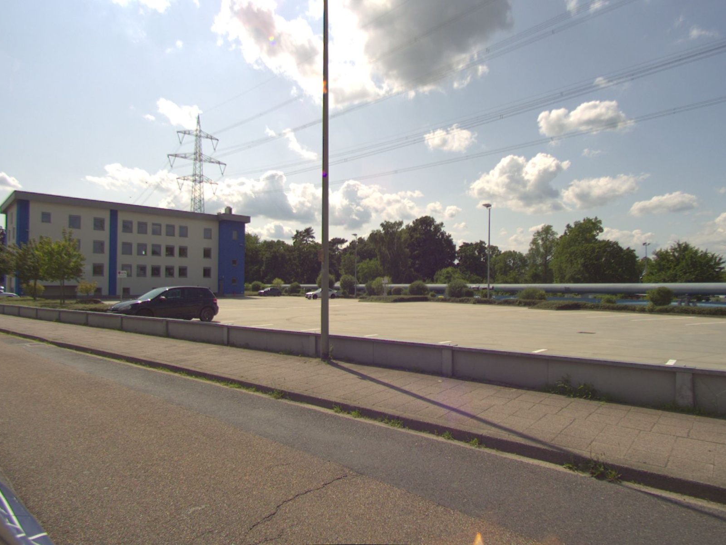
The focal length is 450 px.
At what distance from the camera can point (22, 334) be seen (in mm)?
14674

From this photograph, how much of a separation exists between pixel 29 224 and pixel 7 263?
26.1 meters

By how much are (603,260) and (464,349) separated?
78.4 meters

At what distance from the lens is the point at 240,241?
73.8m

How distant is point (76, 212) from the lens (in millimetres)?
59135

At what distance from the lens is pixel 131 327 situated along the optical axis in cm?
1409

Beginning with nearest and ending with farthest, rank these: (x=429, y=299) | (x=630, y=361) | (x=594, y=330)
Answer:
(x=630, y=361)
(x=594, y=330)
(x=429, y=299)

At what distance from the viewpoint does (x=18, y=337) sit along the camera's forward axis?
48.0 ft

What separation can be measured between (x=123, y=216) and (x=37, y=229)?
33.5ft

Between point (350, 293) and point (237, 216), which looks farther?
point (237, 216)

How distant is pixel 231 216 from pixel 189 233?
6.85m

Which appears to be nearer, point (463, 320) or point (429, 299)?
point (463, 320)

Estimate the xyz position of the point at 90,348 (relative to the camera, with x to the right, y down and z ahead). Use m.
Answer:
(-6.58, 1.79, 10.92)

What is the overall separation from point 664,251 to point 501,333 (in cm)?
5374

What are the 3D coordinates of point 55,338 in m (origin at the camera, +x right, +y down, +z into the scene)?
(-9.03, 1.88, 13.23)

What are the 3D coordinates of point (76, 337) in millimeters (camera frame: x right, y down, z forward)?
(-8475, 1853, 13315)

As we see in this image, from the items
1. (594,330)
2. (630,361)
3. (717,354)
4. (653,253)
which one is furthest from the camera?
(653,253)

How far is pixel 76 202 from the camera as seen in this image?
58683 millimetres

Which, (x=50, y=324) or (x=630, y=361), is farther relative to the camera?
(x=50, y=324)

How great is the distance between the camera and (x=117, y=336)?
13.1m

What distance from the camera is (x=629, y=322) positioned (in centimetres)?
2029

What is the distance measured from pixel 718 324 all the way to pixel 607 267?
213 feet

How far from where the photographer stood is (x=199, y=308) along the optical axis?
18.7 m
